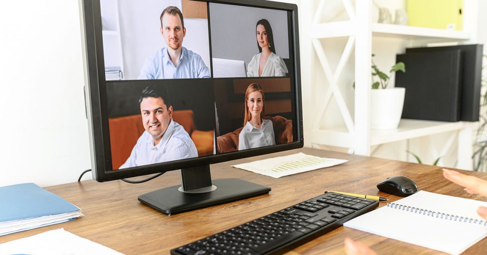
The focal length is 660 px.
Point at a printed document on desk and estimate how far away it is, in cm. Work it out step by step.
Position in the image: (288, 164)
Endpoints: (231, 165), (346, 161)
Apparent size = √((346 − 231)² + (165 − 161)²) = 115 px
Physical size ≈ 29.5 cm
Distance = focal length × physical size ÷ apparent size = 660 × 29.5 ÷ 115 = 169.3 cm
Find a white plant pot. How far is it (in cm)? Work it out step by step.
Position in the image: (386, 108)
Endpoints: (380, 129), (392, 87)
Apparent size = √((392 − 380)² + (129 − 87)²) = 44 px
Physical size ≈ 13.5 cm
Distance = focal length × physical size ÷ apparent size = 660 × 13.5 ÷ 44 = 202.5 cm
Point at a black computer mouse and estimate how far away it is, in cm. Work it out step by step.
Position in the image: (398, 186)
Endpoints: (377, 184), (417, 188)
Apparent size = √((417 − 377)² + (188 − 184)²) = 40 px
Physical size ≈ 8.7 cm
Distance = focal length × physical size ÷ apparent size = 660 × 8.7 ÷ 40 = 143.5 cm
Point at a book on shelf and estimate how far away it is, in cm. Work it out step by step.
Position in the image: (467, 76)
Endpoints: (454, 45), (478, 120)
Apparent size = √((478 − 454)² + (120 − 45)²) = 79 px
Physical size ≈ 27.2 cm
Distance = focal length × physical size ÷ apparent size = 660 × 27.2 ÷ 79 = 227.2 cm
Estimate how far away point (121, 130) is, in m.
1.270
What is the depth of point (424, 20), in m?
2.370
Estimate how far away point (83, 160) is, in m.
1.609
